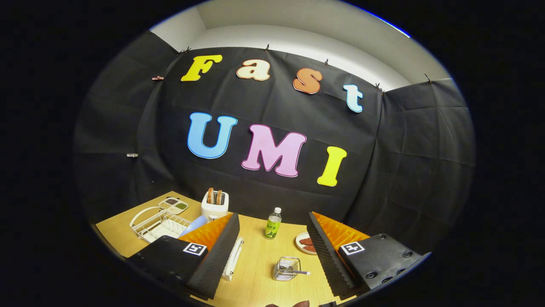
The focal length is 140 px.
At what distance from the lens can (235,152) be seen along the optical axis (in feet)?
2.648

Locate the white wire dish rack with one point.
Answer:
(159, 225)

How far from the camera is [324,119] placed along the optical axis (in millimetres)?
842

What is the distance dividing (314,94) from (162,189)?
137.9 cm

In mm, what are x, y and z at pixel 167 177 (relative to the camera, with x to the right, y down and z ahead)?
(-805, 152, 785)

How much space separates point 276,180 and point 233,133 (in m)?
0.415

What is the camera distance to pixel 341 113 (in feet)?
2.792

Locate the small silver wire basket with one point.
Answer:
(286, 268)

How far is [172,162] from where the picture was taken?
775 mm

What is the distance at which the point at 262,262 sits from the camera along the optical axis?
15.38 inches

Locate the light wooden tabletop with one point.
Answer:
(255,281)

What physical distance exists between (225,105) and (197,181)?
589 millimetres

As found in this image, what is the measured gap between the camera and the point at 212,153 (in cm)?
79.4

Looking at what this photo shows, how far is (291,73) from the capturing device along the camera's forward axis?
0.791 m

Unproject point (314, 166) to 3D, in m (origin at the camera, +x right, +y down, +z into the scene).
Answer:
(0.238, 0.054, 0.859)

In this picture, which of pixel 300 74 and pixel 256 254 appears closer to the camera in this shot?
pixel 256 254

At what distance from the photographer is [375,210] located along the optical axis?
0.789 meters

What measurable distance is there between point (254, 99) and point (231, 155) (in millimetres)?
427

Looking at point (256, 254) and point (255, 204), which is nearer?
point (256, 254)
